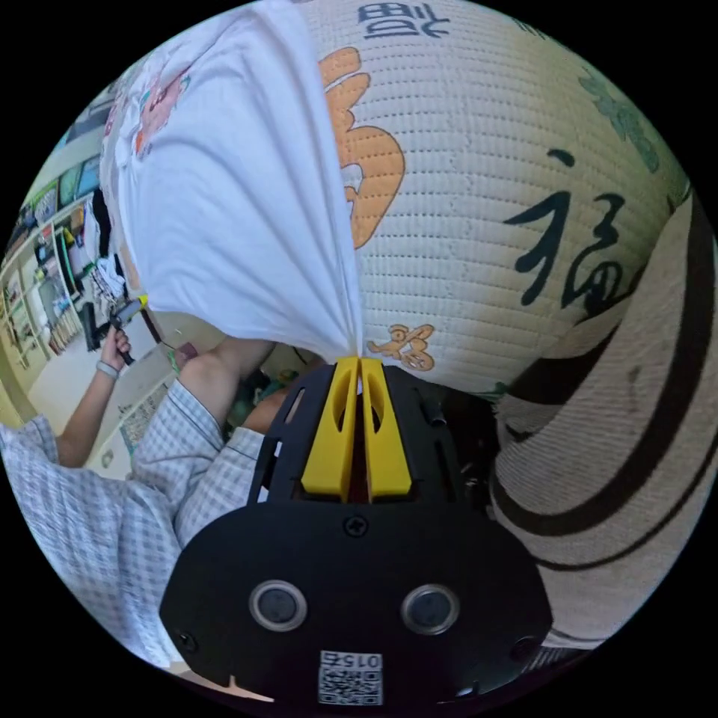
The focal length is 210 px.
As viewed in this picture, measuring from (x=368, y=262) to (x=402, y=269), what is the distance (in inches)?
0.94

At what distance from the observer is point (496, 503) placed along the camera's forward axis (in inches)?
4.29

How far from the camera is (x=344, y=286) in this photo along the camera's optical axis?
0.148m

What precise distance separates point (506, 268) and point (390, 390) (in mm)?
99

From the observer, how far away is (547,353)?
0.114 metres

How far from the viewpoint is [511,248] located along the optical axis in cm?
9.0

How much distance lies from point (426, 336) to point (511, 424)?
0.344 ft

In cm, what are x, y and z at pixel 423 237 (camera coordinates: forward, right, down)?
(10.8, 3.7, -7.5)

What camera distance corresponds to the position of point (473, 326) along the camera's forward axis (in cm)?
13.0

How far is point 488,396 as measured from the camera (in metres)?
0.177

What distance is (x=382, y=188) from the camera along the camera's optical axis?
97mm

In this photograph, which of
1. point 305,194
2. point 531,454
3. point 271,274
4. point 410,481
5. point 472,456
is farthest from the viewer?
point 472,456

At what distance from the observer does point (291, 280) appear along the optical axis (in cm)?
16.1

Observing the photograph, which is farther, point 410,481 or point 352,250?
point 352,250

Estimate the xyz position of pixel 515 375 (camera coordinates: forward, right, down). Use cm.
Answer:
(14.1, 12.3, 0.9)

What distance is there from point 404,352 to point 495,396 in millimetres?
97

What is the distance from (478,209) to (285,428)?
0.143 meters

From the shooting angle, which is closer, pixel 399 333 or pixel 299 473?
pixel 299 473

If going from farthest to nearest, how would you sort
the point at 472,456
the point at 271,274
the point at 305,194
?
the point at 472,456 → the point at 271,274 → the point at 305,194

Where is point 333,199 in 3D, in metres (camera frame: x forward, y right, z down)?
(0.111, -0.018, -0.107)

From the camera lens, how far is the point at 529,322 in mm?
111

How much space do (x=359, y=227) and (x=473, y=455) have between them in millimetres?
271

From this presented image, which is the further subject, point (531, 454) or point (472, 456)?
point (472, 456)
